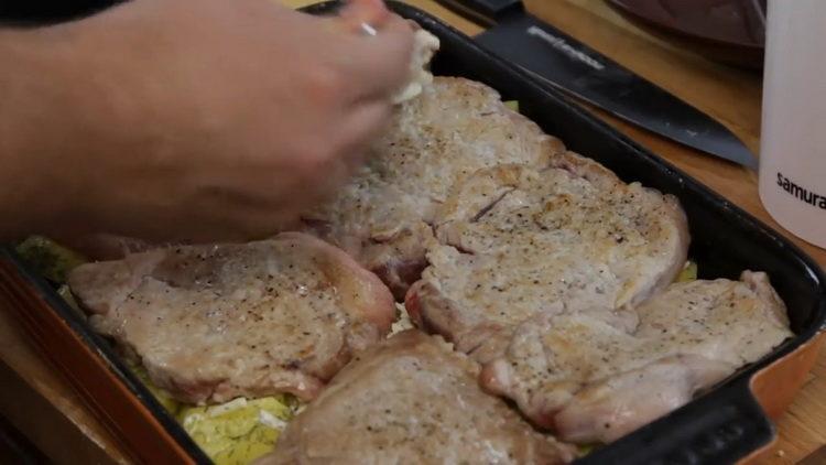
Query: What would the seasoned meat at (237, 314) measure tip to tip, in inches?
Result: 4.7 in
Query: How far is the seasoned meat at (237, 314) from where the picture was taken, in inches?
Result: 24.8 in
